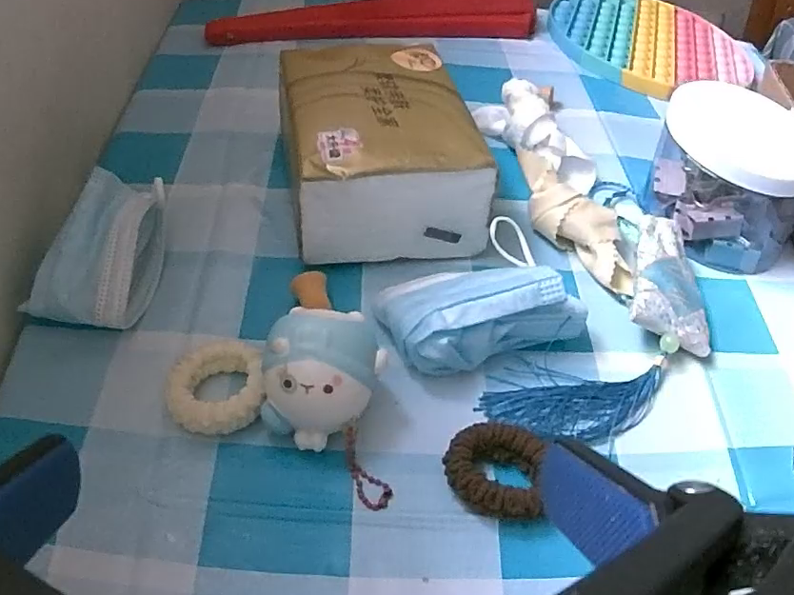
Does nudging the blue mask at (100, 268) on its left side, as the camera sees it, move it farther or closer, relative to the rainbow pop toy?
closer

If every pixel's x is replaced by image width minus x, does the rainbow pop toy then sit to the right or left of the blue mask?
left

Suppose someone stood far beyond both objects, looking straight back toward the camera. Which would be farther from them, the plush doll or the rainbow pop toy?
the plush doll

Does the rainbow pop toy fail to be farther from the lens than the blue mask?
no

